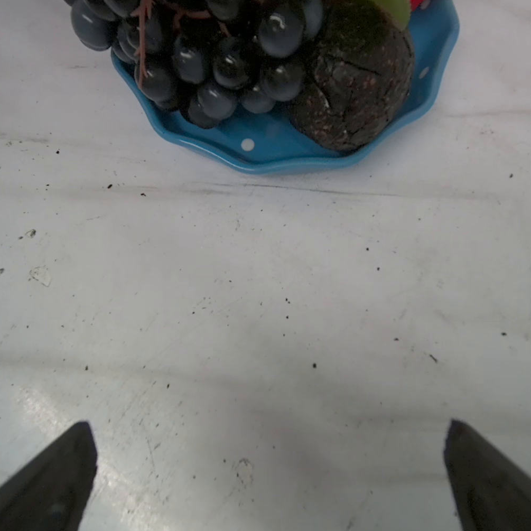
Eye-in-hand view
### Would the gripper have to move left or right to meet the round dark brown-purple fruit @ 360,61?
Confirmed: right.

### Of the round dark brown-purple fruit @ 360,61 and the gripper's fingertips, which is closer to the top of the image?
The round dark brown-purple fruit @ 360,61 is nearer the top of the image than the gripper's fingertips.

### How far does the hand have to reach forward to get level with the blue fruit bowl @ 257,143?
0.135 m in the pointing direction.

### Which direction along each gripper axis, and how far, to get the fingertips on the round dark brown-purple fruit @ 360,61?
The gripper should go 0.035 m right, 0.087 m up and 0.097 m forward.

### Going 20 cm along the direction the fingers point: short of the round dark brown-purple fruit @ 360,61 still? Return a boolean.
False

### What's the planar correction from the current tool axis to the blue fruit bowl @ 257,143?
The in-plane displacement from the gripper axis to the blue fruit bowl @ 257,143 amounts to 0.008 m left and 0.049 m up.

